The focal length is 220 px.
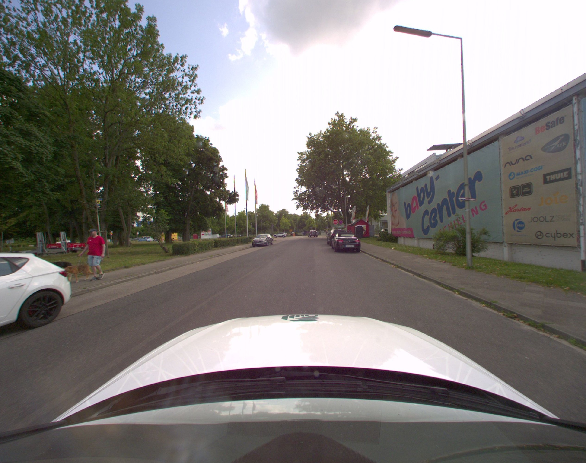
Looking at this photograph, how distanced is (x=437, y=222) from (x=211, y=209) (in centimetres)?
3064

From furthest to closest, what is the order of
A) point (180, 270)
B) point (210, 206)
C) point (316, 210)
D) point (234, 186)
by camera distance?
point (316, 210)
point (234, 186)
point (210, 206)
point (180, 270)

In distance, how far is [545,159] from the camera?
10.4 m

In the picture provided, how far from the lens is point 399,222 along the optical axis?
2839cm

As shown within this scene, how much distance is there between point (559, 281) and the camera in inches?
212

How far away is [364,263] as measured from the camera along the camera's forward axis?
34.0ft

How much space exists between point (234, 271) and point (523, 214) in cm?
1479

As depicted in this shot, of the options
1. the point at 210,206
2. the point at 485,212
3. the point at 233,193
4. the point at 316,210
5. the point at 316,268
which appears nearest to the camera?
the point at 316,268

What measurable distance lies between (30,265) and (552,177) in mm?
18001

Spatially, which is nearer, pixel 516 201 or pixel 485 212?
pixel 516 201

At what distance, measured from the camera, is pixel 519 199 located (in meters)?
11.7

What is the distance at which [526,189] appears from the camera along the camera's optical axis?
1130 cm

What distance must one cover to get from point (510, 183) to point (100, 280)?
65.6ft

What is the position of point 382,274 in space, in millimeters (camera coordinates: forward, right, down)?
(7837, 3143, 1470)

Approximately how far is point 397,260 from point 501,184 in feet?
28.7

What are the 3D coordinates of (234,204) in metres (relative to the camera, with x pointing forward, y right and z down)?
(36.74, -9.58, -4.44)

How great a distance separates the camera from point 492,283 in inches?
226

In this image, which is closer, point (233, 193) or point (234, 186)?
point (233, 193)

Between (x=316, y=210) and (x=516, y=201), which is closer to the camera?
(x=516, y=201)

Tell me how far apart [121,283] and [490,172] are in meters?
19.9

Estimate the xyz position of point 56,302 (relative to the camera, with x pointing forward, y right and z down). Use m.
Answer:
(4.52, -4.66, 1.38)

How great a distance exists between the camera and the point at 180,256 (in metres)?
16.0

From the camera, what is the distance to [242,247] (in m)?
25.4
